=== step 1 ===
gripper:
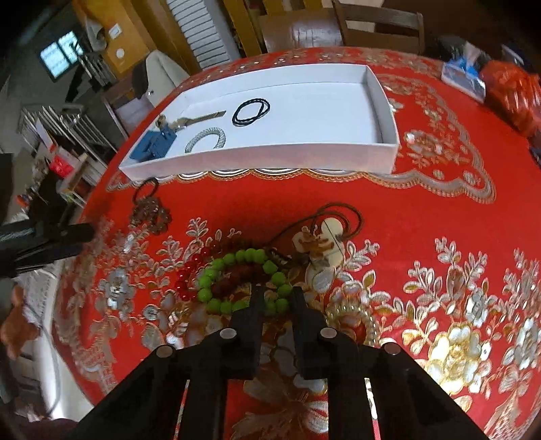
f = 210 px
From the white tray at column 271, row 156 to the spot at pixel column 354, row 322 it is 14 cm.
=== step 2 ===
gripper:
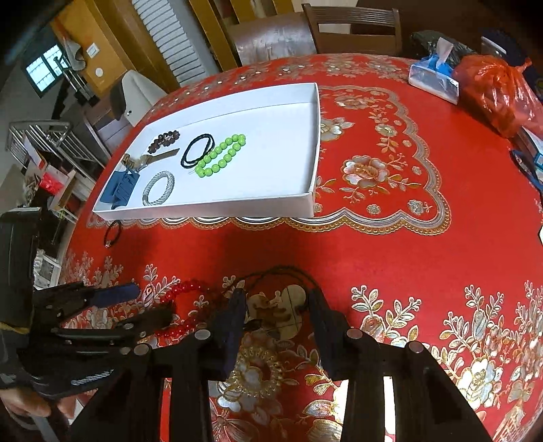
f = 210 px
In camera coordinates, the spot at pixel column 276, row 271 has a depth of 16 cm.
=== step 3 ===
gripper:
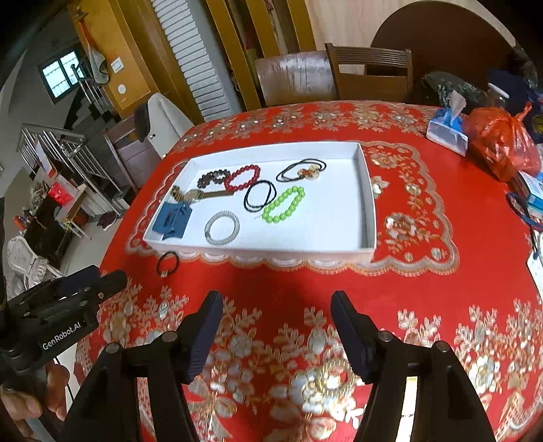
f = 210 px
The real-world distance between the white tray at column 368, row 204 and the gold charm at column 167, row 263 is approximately 31 cm.
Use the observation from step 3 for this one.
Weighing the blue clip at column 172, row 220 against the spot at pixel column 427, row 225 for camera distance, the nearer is the spot at pixel column 427, row 225.
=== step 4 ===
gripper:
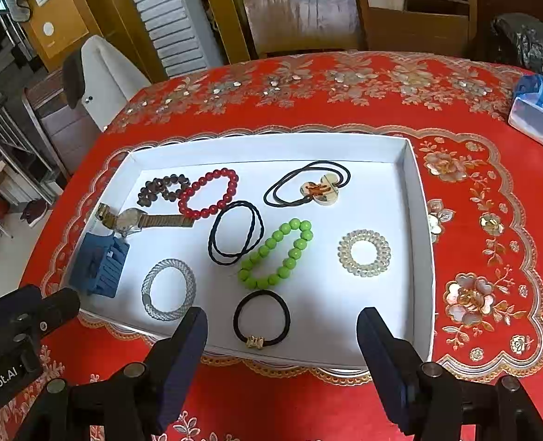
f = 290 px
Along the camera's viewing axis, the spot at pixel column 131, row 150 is 41 cm out.
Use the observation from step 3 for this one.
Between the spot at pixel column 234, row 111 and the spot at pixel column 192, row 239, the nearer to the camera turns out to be the spot at pixel column 192, row 239.
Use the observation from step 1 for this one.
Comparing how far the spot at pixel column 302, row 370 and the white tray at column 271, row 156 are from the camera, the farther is the white tray at column 271, row 156.
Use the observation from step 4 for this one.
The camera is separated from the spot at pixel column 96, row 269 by 25 cm.
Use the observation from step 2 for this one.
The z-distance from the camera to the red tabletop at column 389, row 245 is 15 cm.
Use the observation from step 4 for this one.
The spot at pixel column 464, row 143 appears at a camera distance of 28 cm.
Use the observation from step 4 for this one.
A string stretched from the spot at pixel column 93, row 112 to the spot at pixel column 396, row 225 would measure 94 cm.
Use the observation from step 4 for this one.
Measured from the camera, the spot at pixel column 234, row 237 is 26 cm away.
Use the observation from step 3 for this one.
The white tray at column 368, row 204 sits 25 cm from the camera.
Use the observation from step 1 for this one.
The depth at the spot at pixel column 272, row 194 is 17 cm.
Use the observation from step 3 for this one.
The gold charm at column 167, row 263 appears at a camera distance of 30 cm.
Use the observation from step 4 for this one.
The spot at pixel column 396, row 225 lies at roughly 23 cm from the camera.
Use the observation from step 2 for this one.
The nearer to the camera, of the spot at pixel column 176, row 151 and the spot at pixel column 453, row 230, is the spot at pixel column 453, row 230.
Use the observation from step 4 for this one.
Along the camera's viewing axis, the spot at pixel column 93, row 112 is 76 cm out.
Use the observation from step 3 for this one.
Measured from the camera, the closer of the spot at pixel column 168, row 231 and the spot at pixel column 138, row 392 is the spot at pixel column 138, row 392.
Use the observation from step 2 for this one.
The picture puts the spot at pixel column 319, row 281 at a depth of 15 cm.
